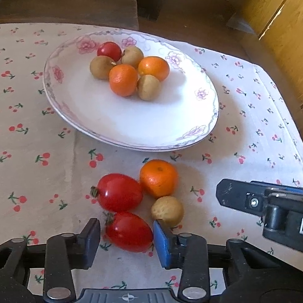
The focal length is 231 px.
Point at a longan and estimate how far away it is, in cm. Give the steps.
Pixel: (167, 211)
Opposite edges: (154, 201), (182, 219)
Size in pixels = √((182 − 154)² + (219 − 201)²) = 33 px
Real size ≈ 2.6 cm
Depth = focal length × real size / size in pixels = 231 × 2.6 / 33 = 18.2 cm
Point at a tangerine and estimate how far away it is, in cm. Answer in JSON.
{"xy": [158, 177], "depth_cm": 18.6}
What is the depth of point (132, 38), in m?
0.27
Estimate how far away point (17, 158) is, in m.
0.19
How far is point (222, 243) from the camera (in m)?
0.20
